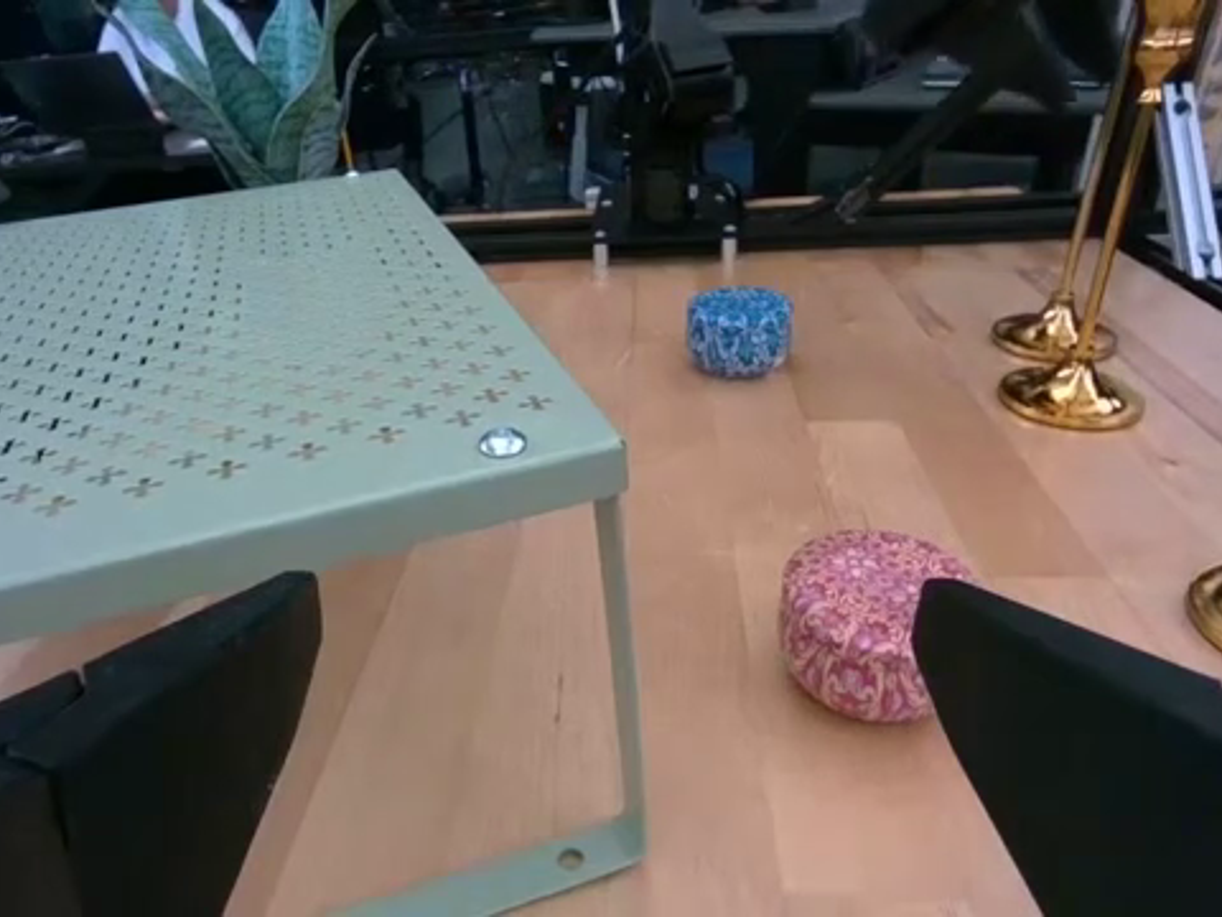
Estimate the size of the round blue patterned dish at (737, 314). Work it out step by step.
True size ≈ 6.0 cm
Opposite edges: (688, 332), (790, 332)
Size in the image = 790 − 688 = 102 px
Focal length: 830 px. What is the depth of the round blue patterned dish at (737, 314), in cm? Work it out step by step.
Depth = focal length × true size ÷ size in the image = 830 × 6.0 ÷ 102 = 48.8 cm
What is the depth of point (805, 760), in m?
0.26
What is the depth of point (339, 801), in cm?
26.2
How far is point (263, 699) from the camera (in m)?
0.09
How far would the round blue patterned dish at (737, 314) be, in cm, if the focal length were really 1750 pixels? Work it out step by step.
Depth = focal length × true size ÷ size in the image = 1750 × 6.0 ÷ 102 = 102.9 cm
